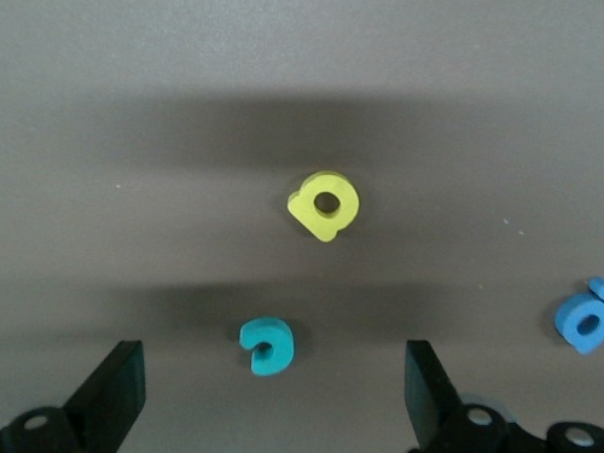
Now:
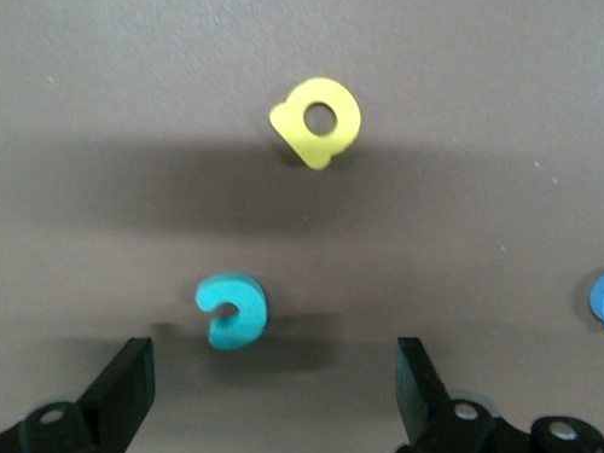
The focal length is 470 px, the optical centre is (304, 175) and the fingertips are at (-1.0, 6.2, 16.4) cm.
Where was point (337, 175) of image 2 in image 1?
[343, 243]
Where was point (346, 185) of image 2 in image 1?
[351, 249]
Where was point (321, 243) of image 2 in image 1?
[334, 292]
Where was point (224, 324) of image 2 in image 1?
[262, 357]
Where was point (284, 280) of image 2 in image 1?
[306, 321]
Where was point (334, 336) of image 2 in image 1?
[348, 360]
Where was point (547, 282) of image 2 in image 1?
[519, 310]
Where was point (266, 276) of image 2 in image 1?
[291, 318]
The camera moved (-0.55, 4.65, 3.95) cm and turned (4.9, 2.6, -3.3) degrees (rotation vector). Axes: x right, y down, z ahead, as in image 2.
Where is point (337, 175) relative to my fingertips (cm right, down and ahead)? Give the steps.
Match in image 1: (343, 243)
Lens distortion: small
With the camera's turn undone = (343, 243) rotated by (-4.9, -2.6, 3.3) degrees = (317, 286)
Shift in y = 286 - 175 = 111 px
Pixels from centre = 286 - 175 = 111 px
Depth = (focal length * move down - pixels from centre * move ahead) / shift = (470 * 4.65 - 111 * 3.95) / 111 = (2185.5 - 438.45) / 111 = 1747.05 / 111 = 15.7 cm
Right of the camera = (x - centre x) * depth / focal length = (337 - 304) * 15.7 / 470 = 1.1 cm
Down from the camera = (y - centre y) * depth / focal length = (175 - 175) * 15.7 / 470 = 0.0 cm
From the fingertips = (right, down, depth) - fingertips = (1.1, 0.0, 15.7) - (-1.0, 6.2, 16.4) = (2.1, -6.2, -0.7) cm
Between the fingers? no
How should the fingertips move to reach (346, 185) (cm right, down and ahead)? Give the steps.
Match in image 1: (351, 249)
Lens distortion: small
With the camera's turn undone = (351, 249) rotated by (-4.9, -2.6, 3.3) degrees = (325, 293)
Shift in y = 293 - 185 = 108 px
Pixels from centre = 293 - 175 = 118 px
Depth = (focal length * move down - pixels from centre * move ahead) / shift = (470 * 4.65 - 118 * 3.95) / 108 = (2185.5 - 466.1) / 108 = 1719.4 / 108 = 15.9 cm
Right of the camera = (x - centre x) * depth / focal length = (346 - 304) * 15.9 / 470 = 1.4 cm
Down from the camera = (y - centre y) * depth / focal length = (185 - 175) * 15.9 / 470 = 0.3 cm
From the fingertips = (right, down, depth) - fingertips = (1.4, 0.3, 15.9) - (-1.0, 6.2, 16.4) = (2.4, -5.9, -0.5) cm
Between the fingers? no
